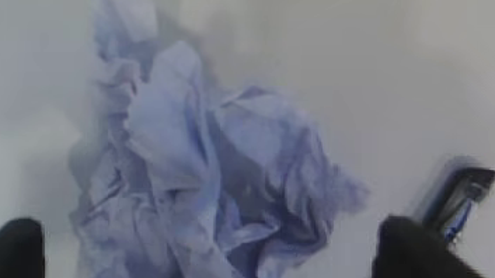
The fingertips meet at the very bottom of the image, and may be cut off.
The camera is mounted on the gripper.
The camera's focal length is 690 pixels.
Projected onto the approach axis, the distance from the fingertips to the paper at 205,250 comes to 2.9 cm.
